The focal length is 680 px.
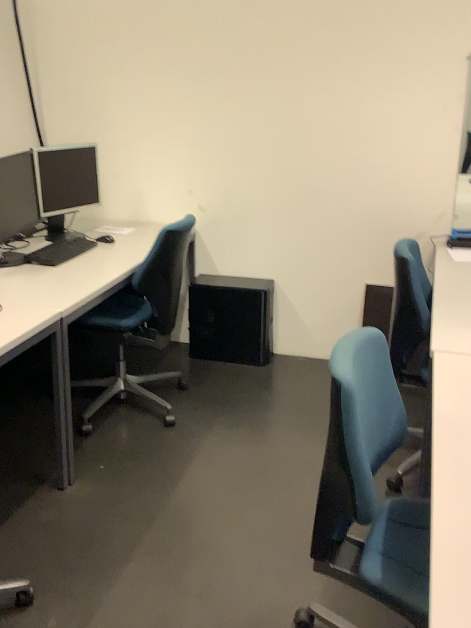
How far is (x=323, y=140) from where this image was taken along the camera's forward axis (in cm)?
362

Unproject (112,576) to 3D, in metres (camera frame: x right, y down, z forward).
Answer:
(-0.39, 0.83, 2.20)

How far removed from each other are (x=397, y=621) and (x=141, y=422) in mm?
1548

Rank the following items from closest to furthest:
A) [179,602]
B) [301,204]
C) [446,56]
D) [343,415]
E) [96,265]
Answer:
[343,415]
[179,602]
[96,265]
[446,56]
[301,204]

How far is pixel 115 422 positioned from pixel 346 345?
5.87 ft

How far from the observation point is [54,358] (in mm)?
2533

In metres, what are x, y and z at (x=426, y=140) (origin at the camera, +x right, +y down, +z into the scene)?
(0.98, -0.89, 3.49)

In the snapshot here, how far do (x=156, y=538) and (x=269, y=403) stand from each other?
3.87 feet

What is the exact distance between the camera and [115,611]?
6.78 ft

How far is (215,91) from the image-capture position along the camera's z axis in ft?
12.1

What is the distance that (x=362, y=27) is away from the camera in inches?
133

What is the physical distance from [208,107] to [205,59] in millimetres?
254

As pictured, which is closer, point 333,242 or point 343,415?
point 343,415

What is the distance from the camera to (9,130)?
4087 millimetres

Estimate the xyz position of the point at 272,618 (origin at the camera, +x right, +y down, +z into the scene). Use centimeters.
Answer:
(11, 90, 206)

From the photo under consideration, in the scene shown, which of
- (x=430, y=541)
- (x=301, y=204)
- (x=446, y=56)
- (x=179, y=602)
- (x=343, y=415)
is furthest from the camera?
(x=301, y=204)

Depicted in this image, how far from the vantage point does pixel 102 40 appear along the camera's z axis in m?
3.74

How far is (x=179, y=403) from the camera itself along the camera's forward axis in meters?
3.41

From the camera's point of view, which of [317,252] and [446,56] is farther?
[317,252]

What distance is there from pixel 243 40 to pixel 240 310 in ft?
4.71

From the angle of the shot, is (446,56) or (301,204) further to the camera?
(301,204)

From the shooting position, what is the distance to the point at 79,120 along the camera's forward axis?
394 cm

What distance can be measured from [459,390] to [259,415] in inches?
61.0
